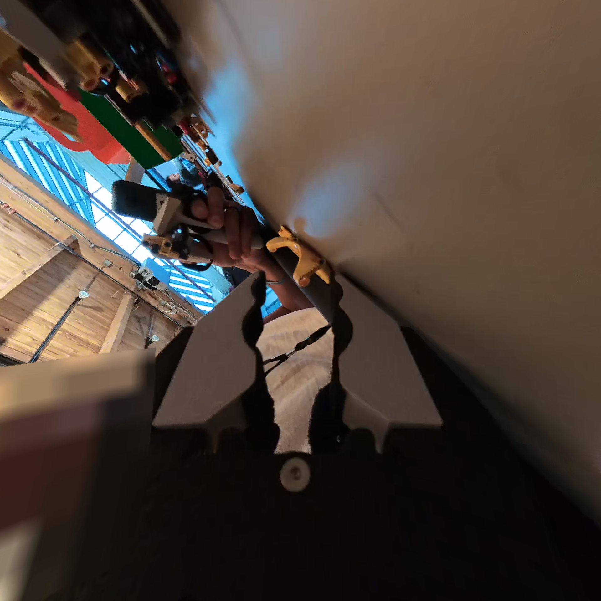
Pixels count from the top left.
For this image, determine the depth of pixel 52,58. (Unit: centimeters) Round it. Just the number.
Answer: 8
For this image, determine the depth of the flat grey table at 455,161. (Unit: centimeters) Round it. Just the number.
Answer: 3
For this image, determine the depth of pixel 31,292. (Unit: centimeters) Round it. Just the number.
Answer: 334
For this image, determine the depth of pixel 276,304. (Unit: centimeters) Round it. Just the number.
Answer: 422
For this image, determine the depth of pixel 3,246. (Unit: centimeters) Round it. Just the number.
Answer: 347
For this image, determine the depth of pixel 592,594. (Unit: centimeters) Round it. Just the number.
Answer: 7
